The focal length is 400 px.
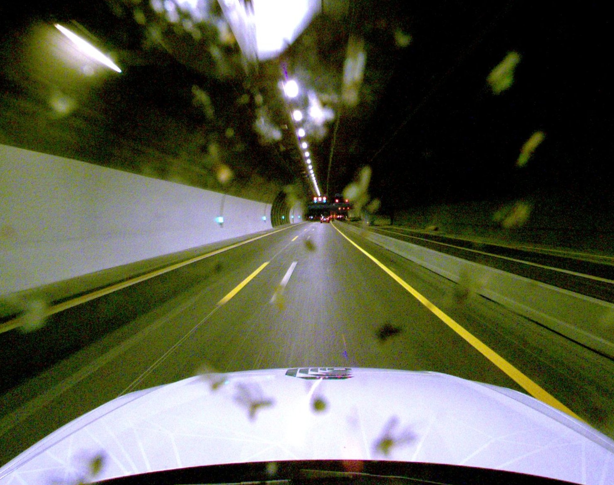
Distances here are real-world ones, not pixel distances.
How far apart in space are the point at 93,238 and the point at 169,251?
215 inches

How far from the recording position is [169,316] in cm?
644

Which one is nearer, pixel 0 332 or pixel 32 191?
pixel 0 332

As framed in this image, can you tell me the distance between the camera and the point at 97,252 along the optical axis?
461 inches

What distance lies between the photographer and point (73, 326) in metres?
5.88

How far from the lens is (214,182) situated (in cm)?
2309

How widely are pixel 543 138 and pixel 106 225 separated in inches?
665

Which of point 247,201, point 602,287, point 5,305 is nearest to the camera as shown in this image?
point 5,305

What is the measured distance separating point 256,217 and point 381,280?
32.7m

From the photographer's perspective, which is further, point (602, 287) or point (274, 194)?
point (274, 194)

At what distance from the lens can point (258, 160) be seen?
29317mm

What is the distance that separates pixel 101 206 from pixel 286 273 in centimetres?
603

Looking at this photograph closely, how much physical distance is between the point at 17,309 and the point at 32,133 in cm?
395

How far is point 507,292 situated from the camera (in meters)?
6.49

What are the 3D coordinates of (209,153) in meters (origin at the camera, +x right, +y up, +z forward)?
(-4.67, 4.27, 19.29)

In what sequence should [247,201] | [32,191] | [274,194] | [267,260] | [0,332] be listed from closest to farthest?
[0,332] < [32,191] < [267,260] < [247,201] < [274,194]

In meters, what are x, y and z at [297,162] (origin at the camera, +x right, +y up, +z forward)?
(-0.97, 8.33, 41.77)

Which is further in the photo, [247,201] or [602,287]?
[247,201]

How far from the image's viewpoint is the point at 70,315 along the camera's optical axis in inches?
262

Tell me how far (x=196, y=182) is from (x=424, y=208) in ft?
86.7

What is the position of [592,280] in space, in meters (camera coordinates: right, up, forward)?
(6.29, -0.80, 8.91)

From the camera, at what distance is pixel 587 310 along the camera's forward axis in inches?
180

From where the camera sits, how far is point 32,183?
908cm
